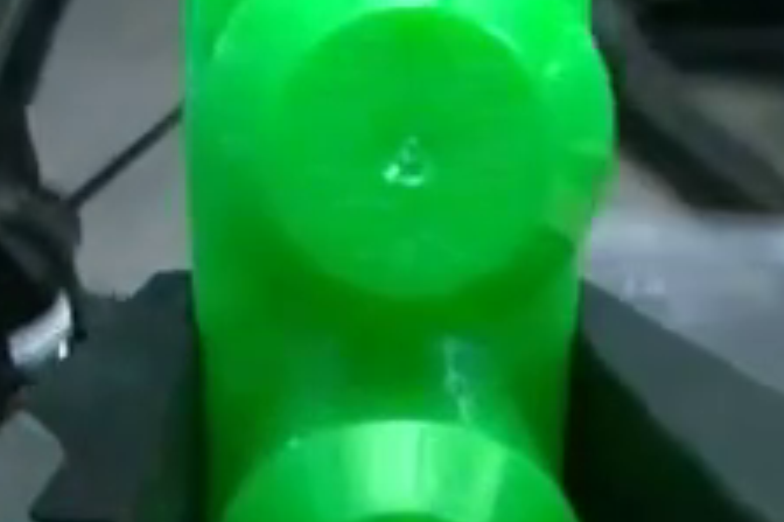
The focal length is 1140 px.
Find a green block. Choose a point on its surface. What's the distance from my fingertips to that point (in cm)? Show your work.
Where the fingertips would meet: at (398, 318), depth ≈ 10.9 cm
Green block: at (397, 85), depth ≈ 7.7 cm
Forward = object depth - fingertip depth = 7.7 - 10.9 = -3.2 cm
Right of the fingertips ≈ -0.3 cm
Down from the fingertips ≈ -2.1 cm
Distance = √(forward² + right² + down²) = √((-3.2)² + (-0.3)² + (-2.1)²) = 3.8 cm
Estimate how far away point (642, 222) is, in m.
0.32
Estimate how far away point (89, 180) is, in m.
2.64
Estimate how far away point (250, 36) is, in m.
0.08
